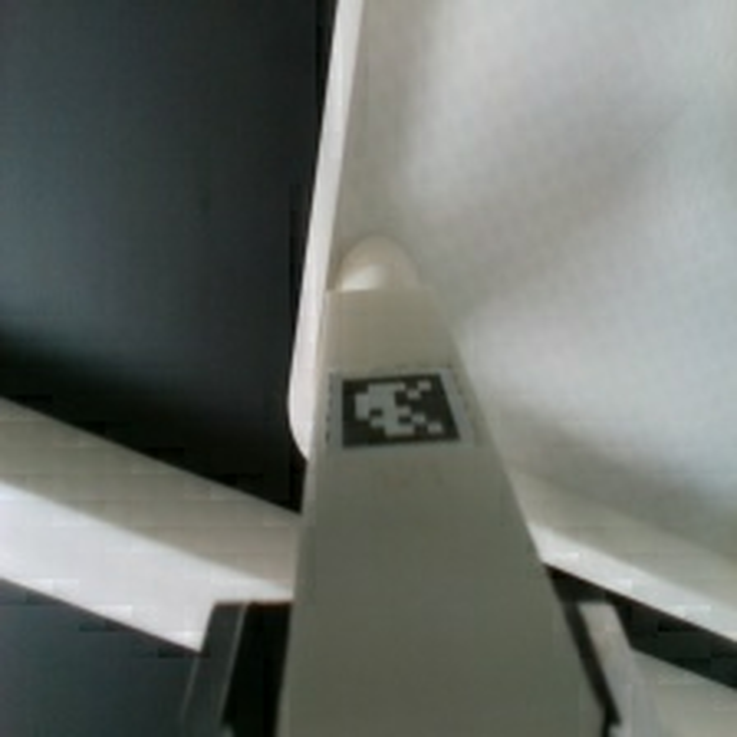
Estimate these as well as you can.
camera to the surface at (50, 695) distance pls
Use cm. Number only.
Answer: 21.3
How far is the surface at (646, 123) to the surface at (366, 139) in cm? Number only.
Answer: 9.3
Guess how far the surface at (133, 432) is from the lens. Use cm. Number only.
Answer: 19.2
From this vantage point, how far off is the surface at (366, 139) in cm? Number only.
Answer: 17.2
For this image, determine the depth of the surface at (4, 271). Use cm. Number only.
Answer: 18.0
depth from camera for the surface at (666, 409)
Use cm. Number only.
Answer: 19.3
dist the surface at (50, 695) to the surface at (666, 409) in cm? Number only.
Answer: 25.0
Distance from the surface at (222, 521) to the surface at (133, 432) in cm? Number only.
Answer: 4.1
